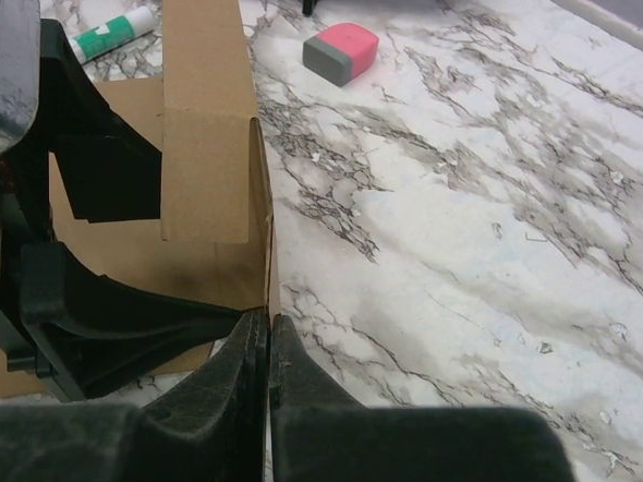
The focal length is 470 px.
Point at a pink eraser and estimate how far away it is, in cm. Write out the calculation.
Location: (340, 51)
Opposite edges: (314, 36), (368, 66)
Size in pixels = sqrt((368 - 314)^2 + (66 - 36)^2) = 62 px
Physical size: about 4.8 cm
Depth = focal length * physical size / size in pixels = 470 * 4.8 / 62 = 36.4 cm
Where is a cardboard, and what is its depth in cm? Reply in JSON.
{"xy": [196, 255], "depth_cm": 28.0}
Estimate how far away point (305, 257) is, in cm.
28.3
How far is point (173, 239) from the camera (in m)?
0.14
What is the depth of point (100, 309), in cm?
14.2
